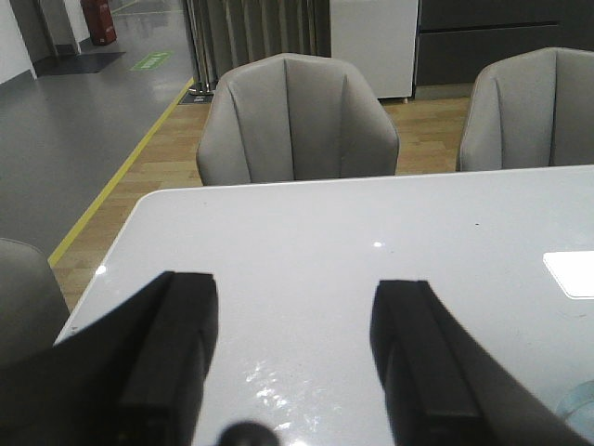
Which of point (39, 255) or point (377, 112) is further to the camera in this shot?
point (377, 112)

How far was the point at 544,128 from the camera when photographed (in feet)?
3.437

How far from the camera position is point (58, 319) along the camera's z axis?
797 millimetres

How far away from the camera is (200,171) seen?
1.065m

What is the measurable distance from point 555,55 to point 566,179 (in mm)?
349

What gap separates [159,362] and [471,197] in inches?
32.33

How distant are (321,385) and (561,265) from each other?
1.304ft

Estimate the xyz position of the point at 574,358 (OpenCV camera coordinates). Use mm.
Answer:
(319, 180, 529)

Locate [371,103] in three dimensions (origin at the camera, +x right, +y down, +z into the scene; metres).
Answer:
(0.178, -0.237, 1.097)

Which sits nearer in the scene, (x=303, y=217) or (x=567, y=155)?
(x=303, y=217)

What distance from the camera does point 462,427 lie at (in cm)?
6.8

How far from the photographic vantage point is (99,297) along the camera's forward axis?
2.203ft

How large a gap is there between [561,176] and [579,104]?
25.4cm

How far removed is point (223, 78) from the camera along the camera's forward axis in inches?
44.93

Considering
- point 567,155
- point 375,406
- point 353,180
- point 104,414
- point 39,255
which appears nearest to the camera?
point 104,414

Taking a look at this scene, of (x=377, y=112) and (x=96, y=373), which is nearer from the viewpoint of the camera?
(x=96, y=373)

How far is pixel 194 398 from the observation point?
0.091 m

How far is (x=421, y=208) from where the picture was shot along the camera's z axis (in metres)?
0.811

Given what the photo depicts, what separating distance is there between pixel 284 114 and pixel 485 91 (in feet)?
1.556

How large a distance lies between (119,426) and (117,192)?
269.1cm

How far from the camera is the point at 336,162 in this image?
1.164 metres

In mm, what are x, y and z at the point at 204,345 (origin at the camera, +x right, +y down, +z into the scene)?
(-20, 31, 99)

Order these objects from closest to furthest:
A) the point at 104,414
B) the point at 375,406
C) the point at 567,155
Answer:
the point at 104,414
the point at 375,406
the point at 567,155
